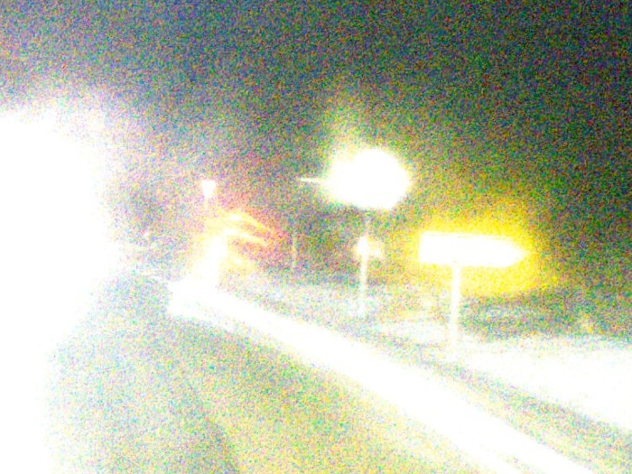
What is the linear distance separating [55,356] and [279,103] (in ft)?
25.2

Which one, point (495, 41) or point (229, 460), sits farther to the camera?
point (495, 41)

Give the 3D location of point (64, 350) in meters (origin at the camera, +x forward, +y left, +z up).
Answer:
(17.80, 3.09, -1.34)

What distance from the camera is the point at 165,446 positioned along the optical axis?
10098 mm

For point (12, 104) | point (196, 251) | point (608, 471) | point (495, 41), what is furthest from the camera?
point (12, 104)

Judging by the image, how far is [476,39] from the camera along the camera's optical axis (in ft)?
84.1

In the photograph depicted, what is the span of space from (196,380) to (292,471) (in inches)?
197

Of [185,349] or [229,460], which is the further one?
[185,349]

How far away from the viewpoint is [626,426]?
11.9 m

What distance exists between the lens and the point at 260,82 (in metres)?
23.4

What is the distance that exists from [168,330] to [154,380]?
6.76m

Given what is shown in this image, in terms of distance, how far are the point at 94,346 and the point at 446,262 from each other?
457 centimetres

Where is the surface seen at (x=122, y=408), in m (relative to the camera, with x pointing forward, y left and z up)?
(12.21, 1.63, -1.38)

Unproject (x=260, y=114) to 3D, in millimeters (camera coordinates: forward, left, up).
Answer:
(23652, 909, 1900)

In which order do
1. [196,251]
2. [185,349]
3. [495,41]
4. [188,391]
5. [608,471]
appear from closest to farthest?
[608,471] → [188,391] → [185,349] → [495,41] → [196,251]

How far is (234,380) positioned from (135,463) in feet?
17.2

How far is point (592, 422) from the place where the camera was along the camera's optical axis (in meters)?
11.7

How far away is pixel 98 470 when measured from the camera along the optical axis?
9.20m

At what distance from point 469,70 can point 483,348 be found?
17.3 ft

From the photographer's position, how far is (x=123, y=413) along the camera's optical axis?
11917mm

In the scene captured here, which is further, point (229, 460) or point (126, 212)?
point (126, 212)

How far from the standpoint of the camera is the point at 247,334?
20.0 metres

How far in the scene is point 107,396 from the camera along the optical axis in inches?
514
